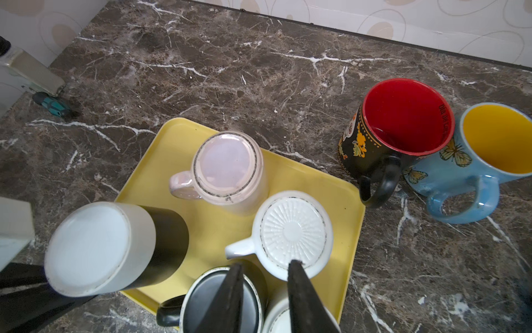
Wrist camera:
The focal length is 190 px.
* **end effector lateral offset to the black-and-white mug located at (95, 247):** Left 140 millimetres
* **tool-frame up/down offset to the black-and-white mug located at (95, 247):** Down 39 millimetres
